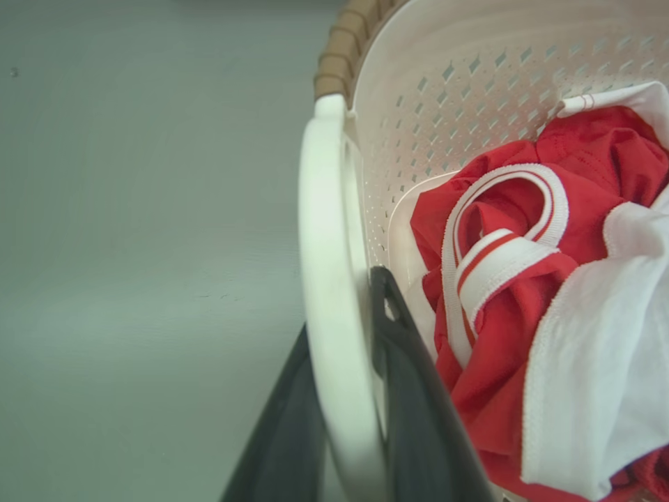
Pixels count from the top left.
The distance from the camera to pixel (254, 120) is 16 in.
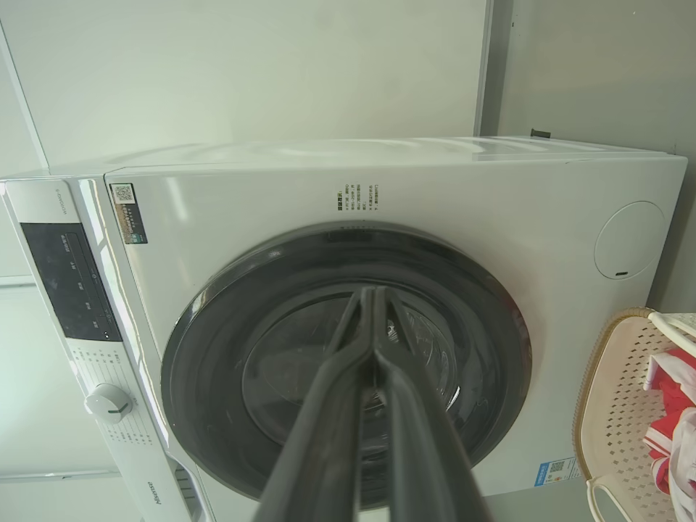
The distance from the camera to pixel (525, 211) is 16 in.
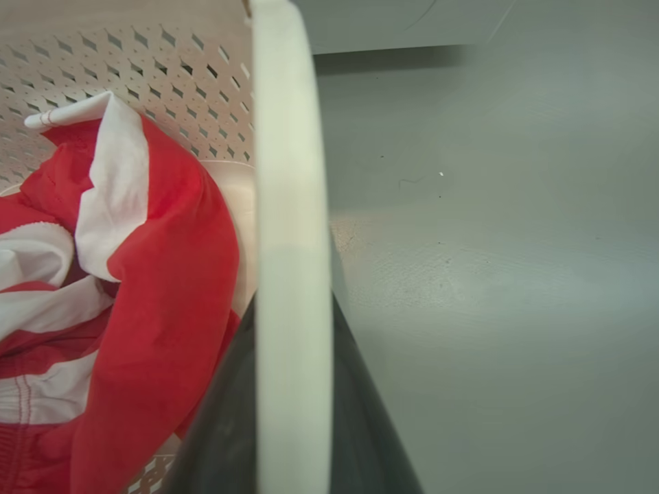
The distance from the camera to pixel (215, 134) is 7 in.
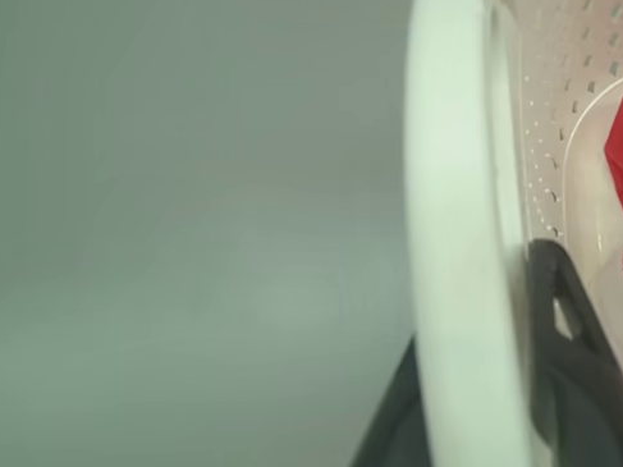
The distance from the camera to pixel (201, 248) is 16 in.
